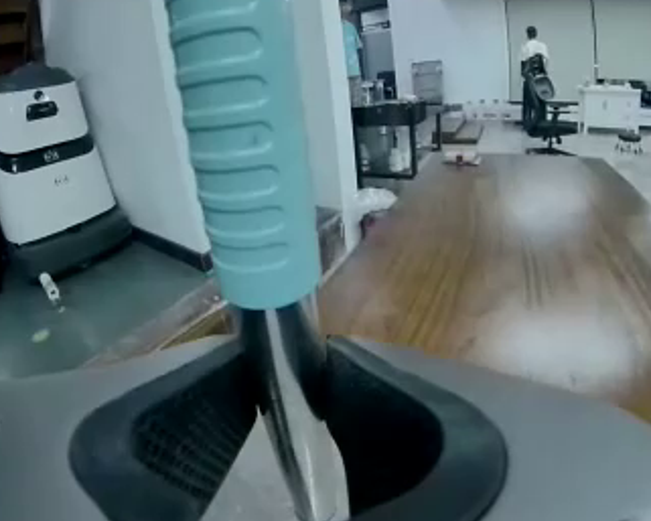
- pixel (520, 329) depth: 0.340 m
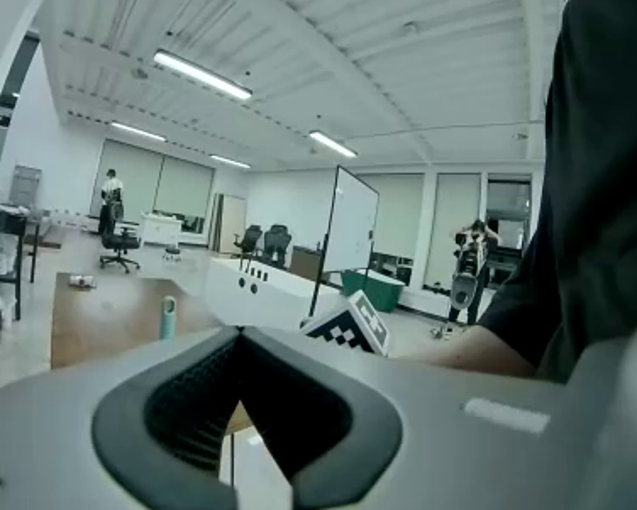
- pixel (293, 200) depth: 5.182 m
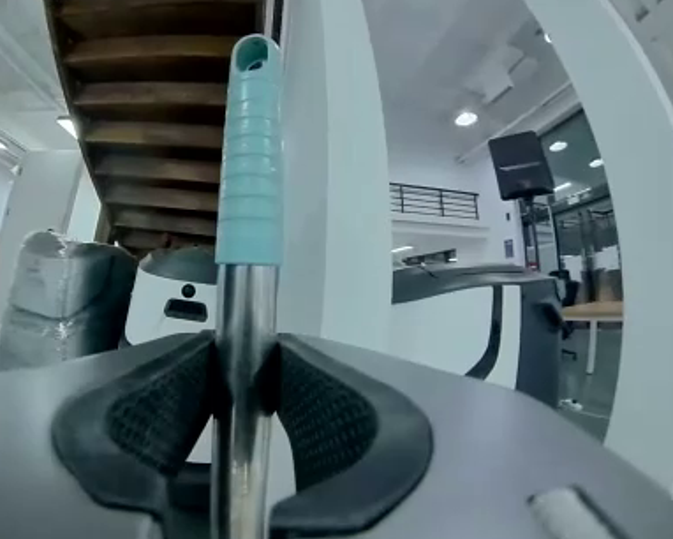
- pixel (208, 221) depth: 1.972 m
